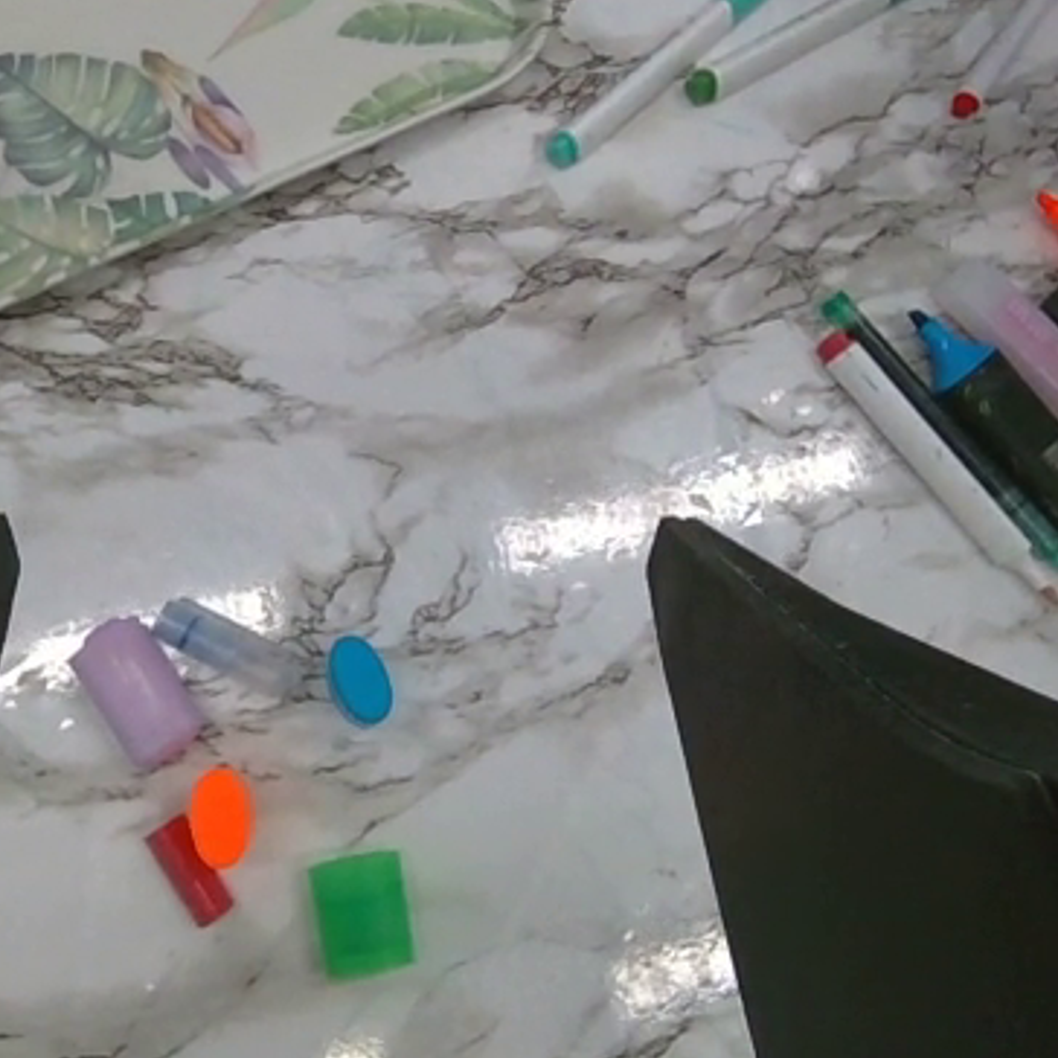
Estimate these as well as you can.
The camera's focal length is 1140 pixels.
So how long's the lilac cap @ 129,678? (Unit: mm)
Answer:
It's 43 millimeters long.
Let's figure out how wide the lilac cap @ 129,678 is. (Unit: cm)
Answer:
Maybe 2.3 centimeters.
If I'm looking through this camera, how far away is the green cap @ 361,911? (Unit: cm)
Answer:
The depth is 31.9 centimeters.
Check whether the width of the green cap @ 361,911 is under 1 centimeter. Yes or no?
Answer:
no
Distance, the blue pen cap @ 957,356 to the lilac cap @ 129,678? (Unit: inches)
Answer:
The distance is about 11.3 inches.
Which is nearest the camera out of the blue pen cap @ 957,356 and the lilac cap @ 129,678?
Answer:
The lilac cap is nearer.
